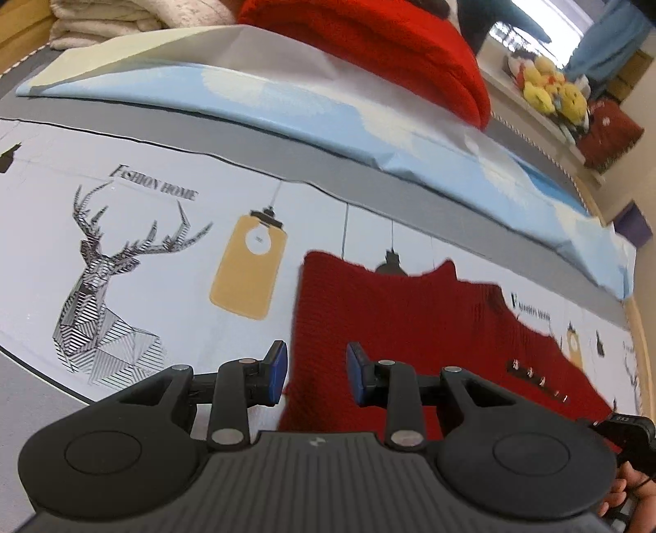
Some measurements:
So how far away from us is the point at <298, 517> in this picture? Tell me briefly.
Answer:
Somewhere near 0.038 meters.
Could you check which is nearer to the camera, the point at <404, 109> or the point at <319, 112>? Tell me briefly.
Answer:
The point at <319, 112>, I think.
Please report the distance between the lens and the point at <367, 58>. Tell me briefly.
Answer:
Maybe 0.430 meters.
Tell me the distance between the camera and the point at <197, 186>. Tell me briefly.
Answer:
About 0.321 meters from the camera.
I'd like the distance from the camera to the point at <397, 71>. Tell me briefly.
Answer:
I'd say 0.447 meters.
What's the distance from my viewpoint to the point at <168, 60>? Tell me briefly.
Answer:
Roughly 0.373 meters.
